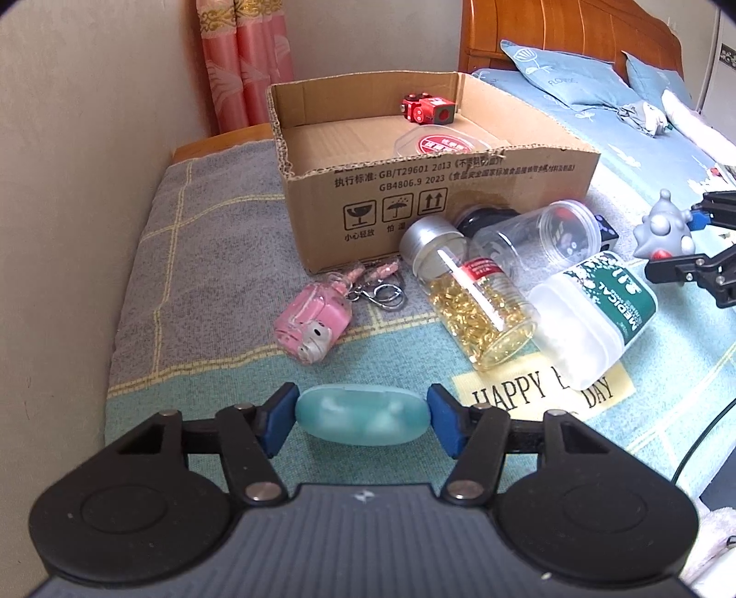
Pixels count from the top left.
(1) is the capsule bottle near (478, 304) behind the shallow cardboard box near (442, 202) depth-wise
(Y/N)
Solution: N
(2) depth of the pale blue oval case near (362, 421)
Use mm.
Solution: 129mm
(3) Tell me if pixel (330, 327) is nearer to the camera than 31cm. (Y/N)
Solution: Y
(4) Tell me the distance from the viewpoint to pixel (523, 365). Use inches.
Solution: 7.3in
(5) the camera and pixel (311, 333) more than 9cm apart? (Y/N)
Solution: Y
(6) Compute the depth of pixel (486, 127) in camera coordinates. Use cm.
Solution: 35.4cm
